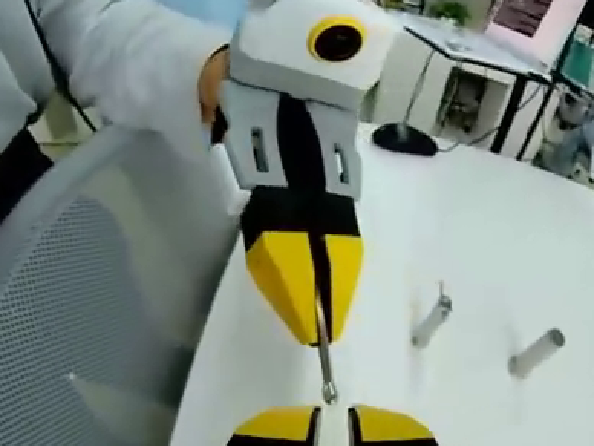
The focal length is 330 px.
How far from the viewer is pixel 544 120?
1.554m

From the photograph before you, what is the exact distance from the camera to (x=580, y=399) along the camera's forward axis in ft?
0.651

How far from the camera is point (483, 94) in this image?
199.9 centimetres

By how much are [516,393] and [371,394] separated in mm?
144

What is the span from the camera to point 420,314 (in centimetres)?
28.1

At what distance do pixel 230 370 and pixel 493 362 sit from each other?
23.8 centimetres

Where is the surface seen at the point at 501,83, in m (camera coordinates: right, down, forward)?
(1.295, -0.967, 1.681)

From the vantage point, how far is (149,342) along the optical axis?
245 millimetres

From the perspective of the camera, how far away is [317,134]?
169mm

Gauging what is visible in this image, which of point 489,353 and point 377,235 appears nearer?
point 489,353

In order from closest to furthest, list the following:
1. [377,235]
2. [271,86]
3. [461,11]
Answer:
[271,86]
[377,235]
[461,11]

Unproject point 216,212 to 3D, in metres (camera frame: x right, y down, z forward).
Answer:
(-0.084, -0.012, 0.331)

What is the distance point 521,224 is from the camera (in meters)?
0.388

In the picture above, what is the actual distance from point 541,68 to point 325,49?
2.122ft

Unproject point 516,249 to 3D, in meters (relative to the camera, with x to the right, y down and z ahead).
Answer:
(0.285, 0.026, 0.352)

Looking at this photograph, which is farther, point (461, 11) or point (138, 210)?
point (461, 11)

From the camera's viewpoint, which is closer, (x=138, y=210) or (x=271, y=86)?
(x=271, y=86)

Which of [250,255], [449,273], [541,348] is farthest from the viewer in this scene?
[449,273]

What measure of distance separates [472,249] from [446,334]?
5.20 inches

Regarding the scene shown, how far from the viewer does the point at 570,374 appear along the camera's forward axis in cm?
22.2

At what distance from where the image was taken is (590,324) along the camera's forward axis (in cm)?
26.5

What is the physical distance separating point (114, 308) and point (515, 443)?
35.5cm

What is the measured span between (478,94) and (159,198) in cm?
254.0
